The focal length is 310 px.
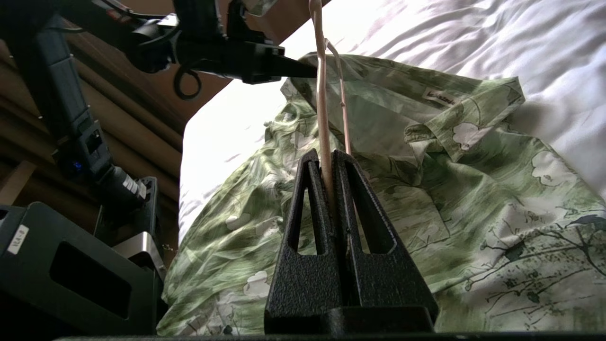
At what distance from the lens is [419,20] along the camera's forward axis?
57.9 cm

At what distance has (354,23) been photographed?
28.65 inches

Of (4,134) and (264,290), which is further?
(4,134)

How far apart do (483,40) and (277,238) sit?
435 mm

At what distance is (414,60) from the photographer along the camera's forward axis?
0.51 metres

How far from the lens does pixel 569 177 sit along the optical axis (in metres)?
0.27

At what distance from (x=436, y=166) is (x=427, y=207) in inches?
1.90

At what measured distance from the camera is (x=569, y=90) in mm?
331

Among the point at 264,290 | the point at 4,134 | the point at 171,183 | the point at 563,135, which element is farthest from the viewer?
the point at 171,183

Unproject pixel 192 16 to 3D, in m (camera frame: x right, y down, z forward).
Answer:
(-0.145, -0.205, 0.395)

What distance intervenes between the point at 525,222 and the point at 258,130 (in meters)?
0.53

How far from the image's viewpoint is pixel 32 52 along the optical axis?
45.8cm

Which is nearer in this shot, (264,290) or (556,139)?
(556,139)

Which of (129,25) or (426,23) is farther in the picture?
(426,23)

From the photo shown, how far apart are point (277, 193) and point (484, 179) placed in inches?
10.90

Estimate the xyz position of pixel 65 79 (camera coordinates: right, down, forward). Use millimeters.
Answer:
(-406, -159, 513)

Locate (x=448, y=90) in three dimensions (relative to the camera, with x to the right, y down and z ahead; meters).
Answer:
(0.189, -0.105, 0.386)

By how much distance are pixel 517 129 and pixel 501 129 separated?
0.092 feet

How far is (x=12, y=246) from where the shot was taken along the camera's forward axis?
0.34 m

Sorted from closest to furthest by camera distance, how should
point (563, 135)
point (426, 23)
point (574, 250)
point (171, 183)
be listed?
point (574, 250) → point (563, 135) → point (426, 23) → point (171, 183)

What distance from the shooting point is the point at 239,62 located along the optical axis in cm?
40.9

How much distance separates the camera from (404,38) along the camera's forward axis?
574 mm

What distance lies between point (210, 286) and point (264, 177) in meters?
0.18
